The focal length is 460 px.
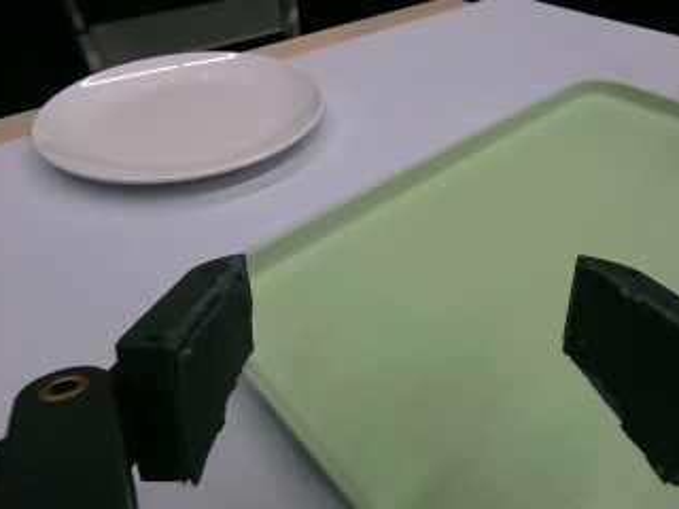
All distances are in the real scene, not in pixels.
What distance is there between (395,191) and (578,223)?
0.11m

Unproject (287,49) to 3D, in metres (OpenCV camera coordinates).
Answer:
(-0.059, -0.233, 0.528)

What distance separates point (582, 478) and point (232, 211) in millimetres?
223

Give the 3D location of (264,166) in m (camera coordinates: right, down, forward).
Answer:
(-0.051, -0.060, 0.317)

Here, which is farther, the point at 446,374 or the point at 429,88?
the point at 429,88

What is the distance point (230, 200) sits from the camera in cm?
29.0

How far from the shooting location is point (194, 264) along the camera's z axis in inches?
9.90

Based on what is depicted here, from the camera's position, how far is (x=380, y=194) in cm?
27.0

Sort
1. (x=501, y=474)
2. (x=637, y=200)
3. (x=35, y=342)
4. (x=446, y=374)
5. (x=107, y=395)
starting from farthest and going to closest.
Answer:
1. (x=637, y=200)
2. (x=35, y=342)
3. (x=446, y=374)
4. (x=501, y=474)
5. (x=107, y=395)

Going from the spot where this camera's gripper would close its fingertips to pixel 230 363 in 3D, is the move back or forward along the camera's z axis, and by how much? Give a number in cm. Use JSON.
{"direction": "back", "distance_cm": 2.7}

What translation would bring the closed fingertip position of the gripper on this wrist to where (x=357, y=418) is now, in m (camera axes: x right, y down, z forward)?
(-0.010, 0.057, 0.067)

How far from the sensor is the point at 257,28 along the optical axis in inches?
71.43

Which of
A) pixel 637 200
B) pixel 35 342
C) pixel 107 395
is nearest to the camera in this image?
pixel 107 395

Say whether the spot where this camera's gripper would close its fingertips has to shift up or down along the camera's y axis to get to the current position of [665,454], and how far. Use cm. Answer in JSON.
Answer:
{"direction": "down", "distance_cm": 2.5}

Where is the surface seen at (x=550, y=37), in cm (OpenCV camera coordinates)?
(23.4, -24.1, 49.2)

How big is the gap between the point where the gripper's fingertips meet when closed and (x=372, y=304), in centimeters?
10.9

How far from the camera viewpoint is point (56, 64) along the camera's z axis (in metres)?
1.41

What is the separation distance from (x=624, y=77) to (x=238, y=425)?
45.2 centimetres

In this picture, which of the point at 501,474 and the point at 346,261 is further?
the point at 346,261

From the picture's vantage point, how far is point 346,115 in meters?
0.37

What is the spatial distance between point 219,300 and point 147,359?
0.059 ft

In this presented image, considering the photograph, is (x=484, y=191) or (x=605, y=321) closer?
(x=605, y=321)

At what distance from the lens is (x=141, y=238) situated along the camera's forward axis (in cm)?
26.8

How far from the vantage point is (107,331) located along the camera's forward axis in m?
0.22

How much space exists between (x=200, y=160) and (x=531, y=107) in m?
0.24

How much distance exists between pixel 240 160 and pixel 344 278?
0.12 m

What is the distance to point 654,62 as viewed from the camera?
0.44 m
